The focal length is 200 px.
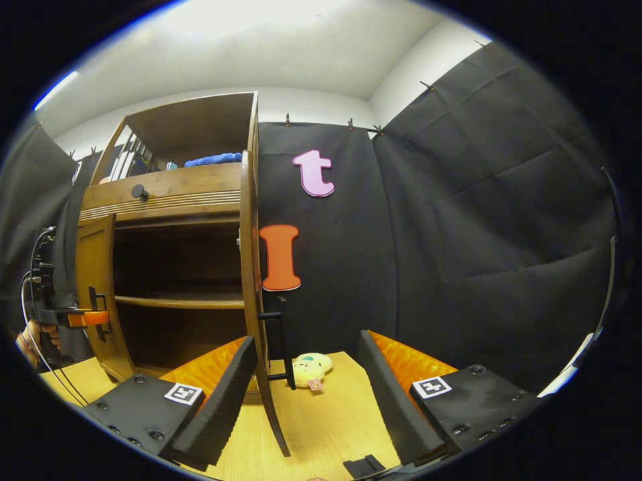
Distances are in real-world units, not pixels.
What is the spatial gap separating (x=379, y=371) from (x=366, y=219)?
917 millimetres

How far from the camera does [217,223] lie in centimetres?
43.2

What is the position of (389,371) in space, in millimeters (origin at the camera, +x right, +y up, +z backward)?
(40, -78, -81)

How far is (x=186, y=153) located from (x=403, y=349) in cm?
102.3

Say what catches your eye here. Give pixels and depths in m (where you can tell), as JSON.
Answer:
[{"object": "blue cloth", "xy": [213, 159], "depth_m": 0.480}, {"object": "brown wooden double-door shoe cabinet", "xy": [173, 194], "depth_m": 0.386}, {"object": "small yellow plush toy", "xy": [309, 369]}, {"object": "pale wooden tabletop", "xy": [327, 427]}]

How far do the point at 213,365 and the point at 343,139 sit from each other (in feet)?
4.075

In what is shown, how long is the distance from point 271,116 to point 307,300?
1203 mm

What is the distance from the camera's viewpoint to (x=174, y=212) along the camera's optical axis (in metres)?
0.380

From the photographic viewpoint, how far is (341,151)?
1.022 m

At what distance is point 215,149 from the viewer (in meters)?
0.730

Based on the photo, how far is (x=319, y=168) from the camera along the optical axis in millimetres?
958

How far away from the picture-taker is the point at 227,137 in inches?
26.33

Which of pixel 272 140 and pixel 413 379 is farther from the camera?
pixel 272 140

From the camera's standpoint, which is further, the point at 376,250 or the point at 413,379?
the point at 376,250

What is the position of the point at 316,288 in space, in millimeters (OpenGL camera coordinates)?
(-17, -237, -872)

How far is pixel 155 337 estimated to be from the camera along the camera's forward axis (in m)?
0.478

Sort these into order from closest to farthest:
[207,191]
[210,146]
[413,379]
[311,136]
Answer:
[413,379] → [207,191] → [210,146] → [311,136]

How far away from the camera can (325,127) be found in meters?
1.022
